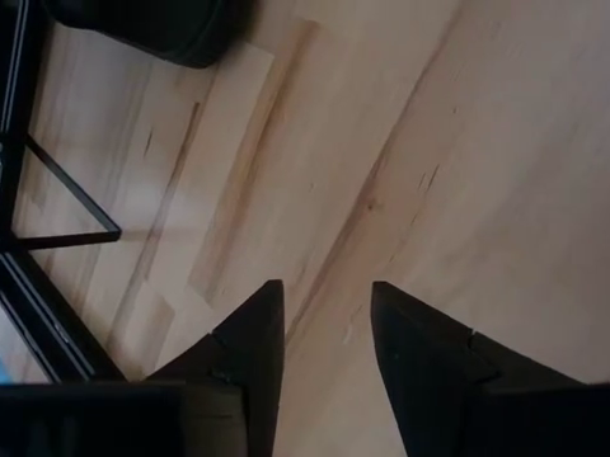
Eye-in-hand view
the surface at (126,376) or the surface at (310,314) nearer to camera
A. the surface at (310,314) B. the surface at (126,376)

A

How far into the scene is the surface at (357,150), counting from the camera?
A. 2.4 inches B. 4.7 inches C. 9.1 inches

C

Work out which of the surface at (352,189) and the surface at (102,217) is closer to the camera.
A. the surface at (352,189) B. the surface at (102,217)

A

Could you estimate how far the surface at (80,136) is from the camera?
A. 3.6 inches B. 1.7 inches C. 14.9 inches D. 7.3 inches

C

